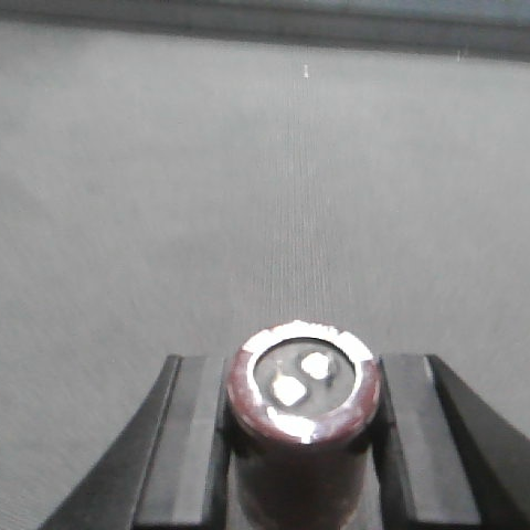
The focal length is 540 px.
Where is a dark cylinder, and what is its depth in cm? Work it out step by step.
Position in the image: (303, 380)
Edge pixels: (239, 425), (368, 425)
Size in the image = 368 - 239 = 129 px
Real size ≈ 2.2 cm
Depth = focal length * real size / size in the image = 540 * 2.2 / 129 = 9.2 cm
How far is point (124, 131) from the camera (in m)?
0.482
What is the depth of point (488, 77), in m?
0.699
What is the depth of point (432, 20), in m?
0.718
